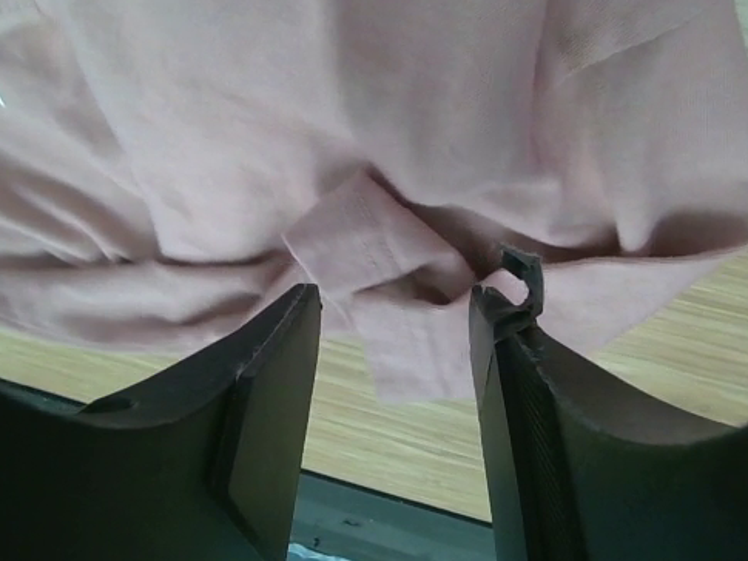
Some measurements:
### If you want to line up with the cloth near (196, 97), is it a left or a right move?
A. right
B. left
B.

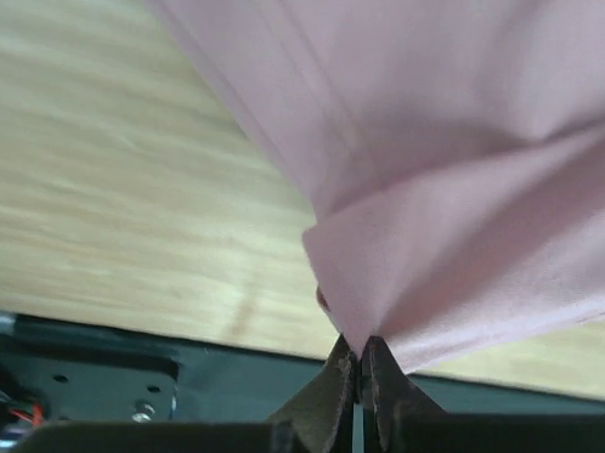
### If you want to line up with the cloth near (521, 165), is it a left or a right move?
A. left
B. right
B.

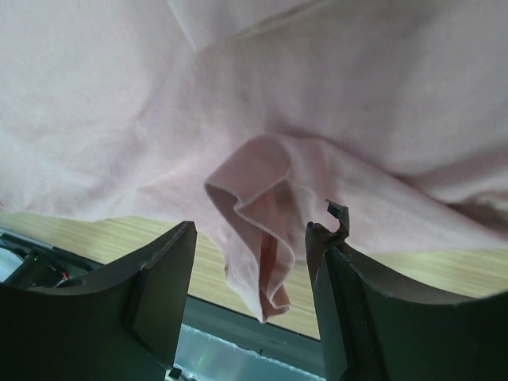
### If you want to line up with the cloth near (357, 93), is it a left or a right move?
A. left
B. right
B.

